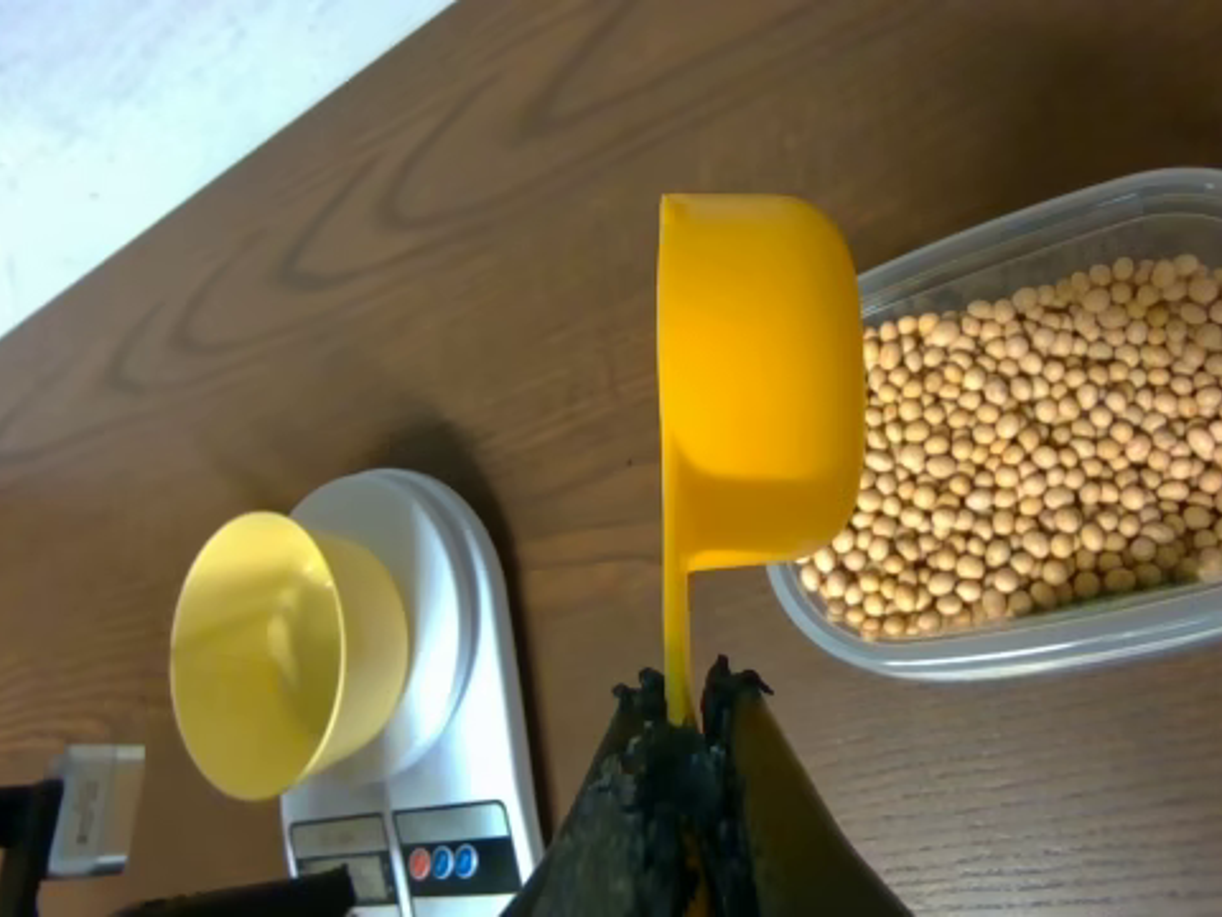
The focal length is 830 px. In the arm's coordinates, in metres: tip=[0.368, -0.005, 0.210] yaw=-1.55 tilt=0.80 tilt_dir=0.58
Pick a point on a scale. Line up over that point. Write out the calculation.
Scale: at (416, 816)
Spot straight below the gripper: (977, 685)
Gap right in the picture: about -0.239 m
Gap up in the picture: about -0.063 m
Picture right, in the arm's axes = (cos(yaw), sin(yaw)) = (cos(-1.55), sin(-1.55)) = (0.021, -1.000)
Picture up, in the arm's axes = (-sin(yaw), cos(yaw)) = (1.000, 0.021)
Move = gap right * picture right + gap up * picture up = -0.239 * (0.021, -1.000) + (-0.063) * (1.000, 0.021) = (-0.068, 0.238) m
Goal = tip + move = (0.368, -0.005) + (-0.068, 0.238) = (0.300, 0.233) m
Distance to move = sqrt((-0.068)^2 + 0.238^2) = 0.248 m
Lined up already (within 0.02 m)? 0.248 >= 0.02, so no
